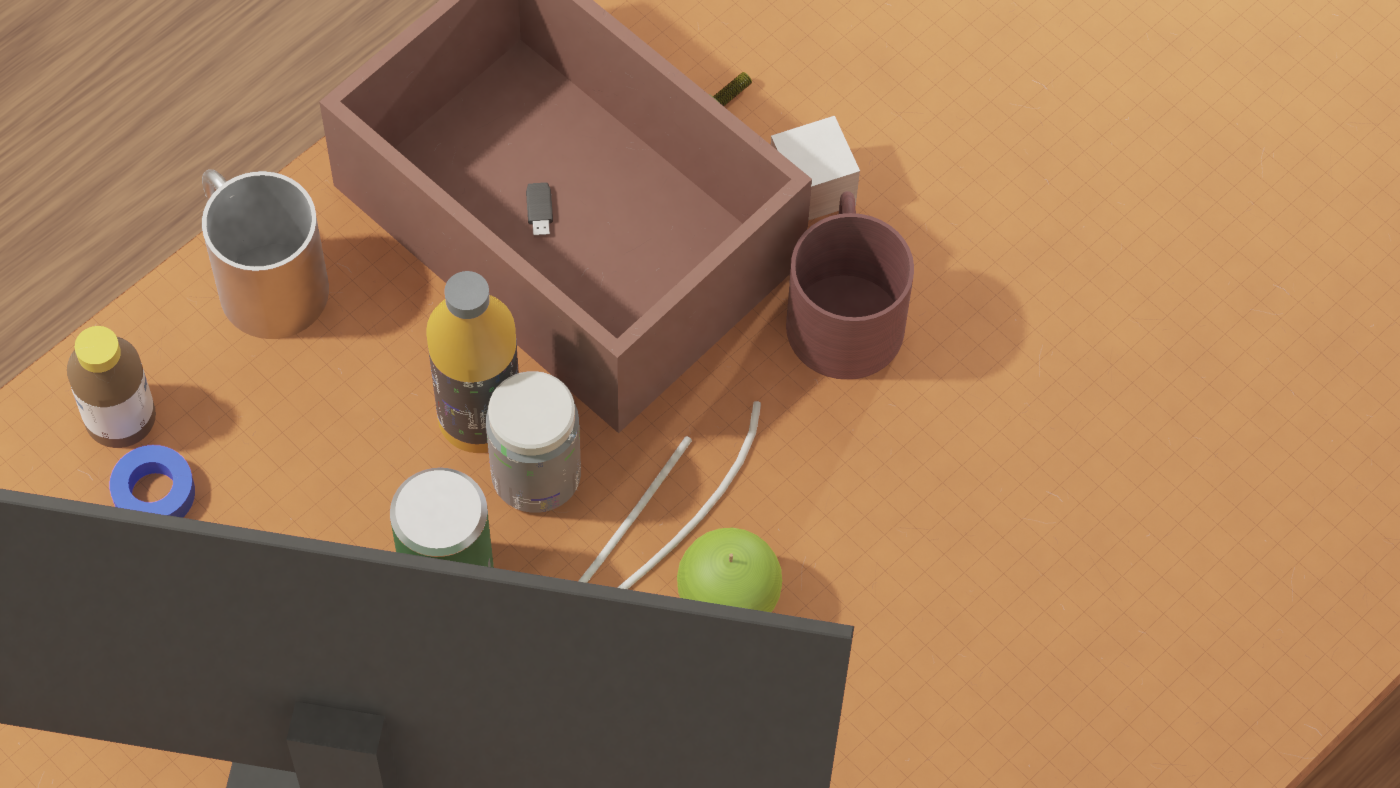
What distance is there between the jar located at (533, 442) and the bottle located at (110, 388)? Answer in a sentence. The jar located at (533, 442) and the bottle located at (110, 388) are 0.3 metres apart.
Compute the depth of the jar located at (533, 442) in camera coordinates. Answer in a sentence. Along the camera's viewing axis, the jar located at (533, 442) is 2.2 metres out.
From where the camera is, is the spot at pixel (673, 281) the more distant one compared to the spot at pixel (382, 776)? Yes
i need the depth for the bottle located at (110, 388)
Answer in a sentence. Relative to the camera, the bottle located at (110, 388) sits at a depth of 2.2 metres.
